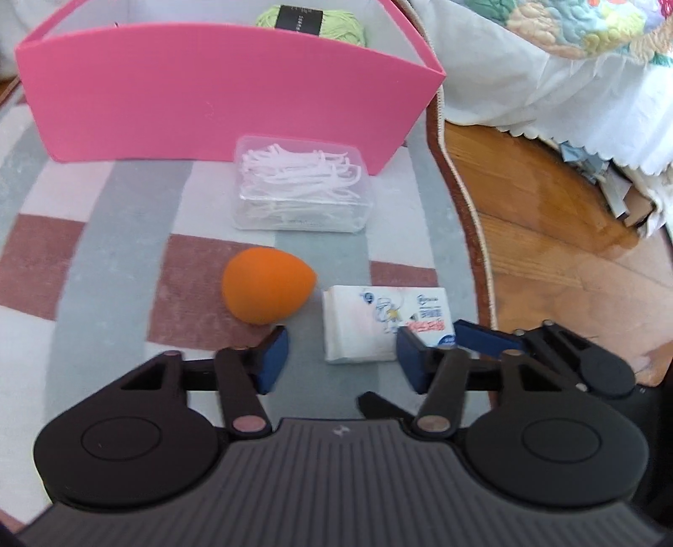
Can the hand, opened 5.9cm, get around the orange egg-shaped sponge at (267, 283)? True or false?
true
Distance between the pink box at (120, 78) and the orange egg-shaped sponge at (267, 283) please
Give it in centimeters. Roughly is fine.
roughly 15cm
Tell me how far into the scene the rug at (115, 255) sits, measured from the camera. Give it in centimeters. Roughly is fine.
roughly 15cm
